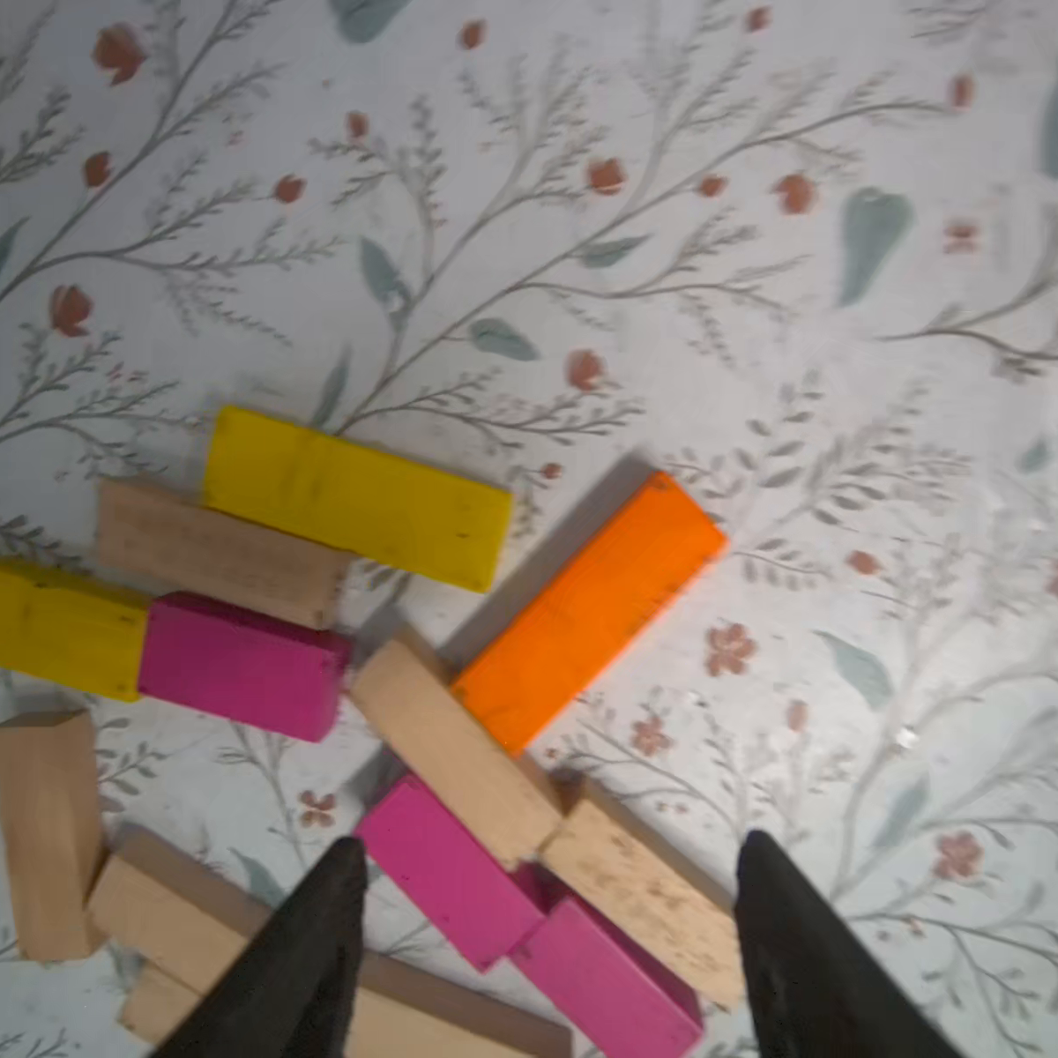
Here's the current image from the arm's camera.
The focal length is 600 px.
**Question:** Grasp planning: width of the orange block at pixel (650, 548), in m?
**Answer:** roughly 0.028 m

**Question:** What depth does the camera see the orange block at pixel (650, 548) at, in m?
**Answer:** Around 0.171 m.

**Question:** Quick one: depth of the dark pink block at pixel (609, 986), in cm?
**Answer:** Its depth is about 18.3 cm.

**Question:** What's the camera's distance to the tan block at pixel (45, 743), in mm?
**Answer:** 188 mm, roughly.

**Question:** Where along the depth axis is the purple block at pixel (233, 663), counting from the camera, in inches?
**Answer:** Maybe 7.1 in.

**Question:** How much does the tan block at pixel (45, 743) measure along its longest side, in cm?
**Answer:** My estimate is 7.6 cm.

